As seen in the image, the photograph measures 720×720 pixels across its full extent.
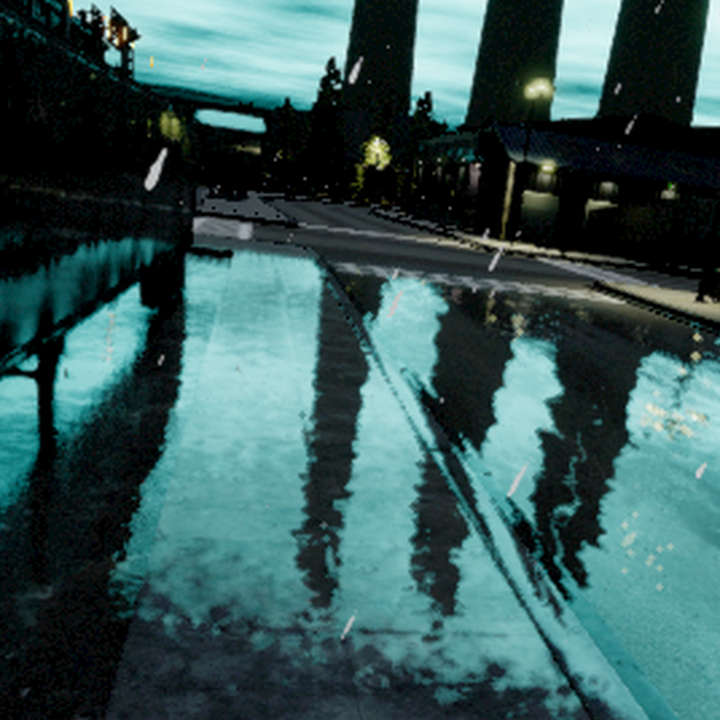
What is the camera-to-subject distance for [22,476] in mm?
8350

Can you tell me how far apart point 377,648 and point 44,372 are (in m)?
5.93

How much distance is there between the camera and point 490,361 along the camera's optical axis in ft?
52.2

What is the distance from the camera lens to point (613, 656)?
5554 millimetres

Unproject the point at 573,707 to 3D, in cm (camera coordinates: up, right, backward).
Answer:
(-192, 118, -459)

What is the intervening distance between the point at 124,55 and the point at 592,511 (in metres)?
44.6

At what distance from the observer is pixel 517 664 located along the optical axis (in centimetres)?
497

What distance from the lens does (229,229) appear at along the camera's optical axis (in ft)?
134

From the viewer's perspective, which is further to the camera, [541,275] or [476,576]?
[541,275]

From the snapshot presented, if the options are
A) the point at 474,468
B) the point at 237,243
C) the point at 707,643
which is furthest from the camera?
the point at 237,243

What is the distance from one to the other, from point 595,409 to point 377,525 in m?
7.07

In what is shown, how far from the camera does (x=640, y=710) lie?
15.0ft

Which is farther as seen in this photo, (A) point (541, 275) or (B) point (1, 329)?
(A) point (541, 275)

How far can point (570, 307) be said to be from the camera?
86.9ft

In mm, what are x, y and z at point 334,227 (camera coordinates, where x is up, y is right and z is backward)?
(8262, -1444, -54701)

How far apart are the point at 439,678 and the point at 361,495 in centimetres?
283

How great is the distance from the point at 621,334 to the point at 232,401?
1440 centimetres

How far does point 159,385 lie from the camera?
1226 centimetres

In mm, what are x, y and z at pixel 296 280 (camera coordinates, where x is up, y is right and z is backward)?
(1990, -1554, -22325)

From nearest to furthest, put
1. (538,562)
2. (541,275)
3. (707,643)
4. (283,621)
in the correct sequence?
1. (283,621)
2. (707,643)
3. (538,562)
4. (541,275)

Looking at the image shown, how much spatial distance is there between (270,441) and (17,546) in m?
2.62

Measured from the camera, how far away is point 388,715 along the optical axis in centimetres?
437

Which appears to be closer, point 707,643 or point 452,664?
point 452,664
